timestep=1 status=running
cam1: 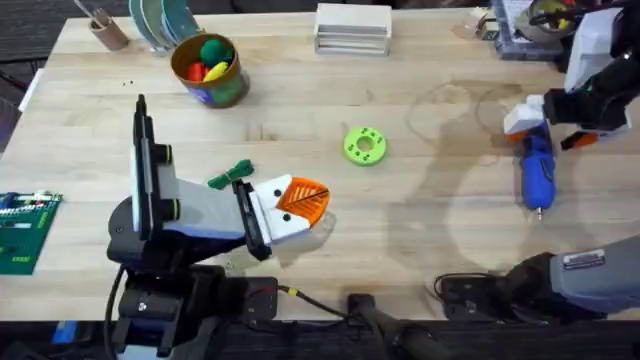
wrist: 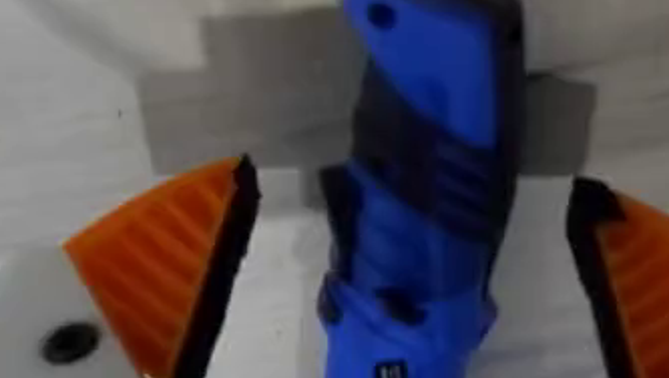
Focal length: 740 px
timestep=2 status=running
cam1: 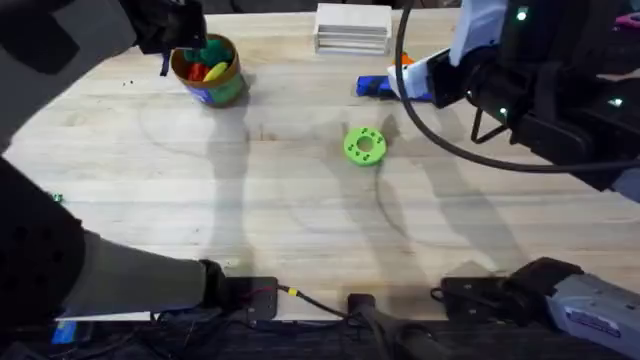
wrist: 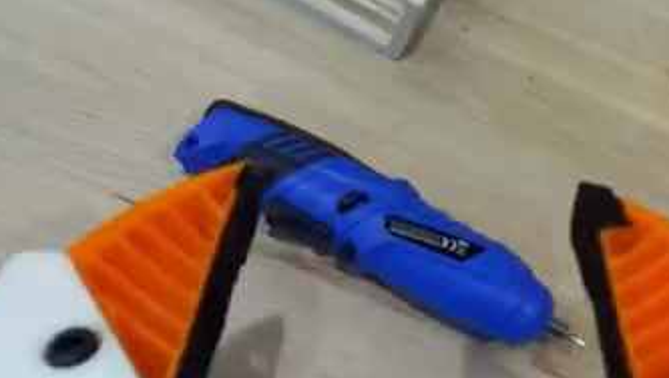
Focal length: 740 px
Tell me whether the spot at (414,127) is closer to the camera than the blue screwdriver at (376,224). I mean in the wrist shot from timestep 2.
no

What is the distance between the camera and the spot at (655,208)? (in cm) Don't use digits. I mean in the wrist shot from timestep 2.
forty-four centimetres

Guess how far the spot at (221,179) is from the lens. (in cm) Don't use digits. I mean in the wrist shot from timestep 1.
fifteen centimetres

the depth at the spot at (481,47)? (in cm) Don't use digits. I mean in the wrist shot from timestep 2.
forty-six centimetres

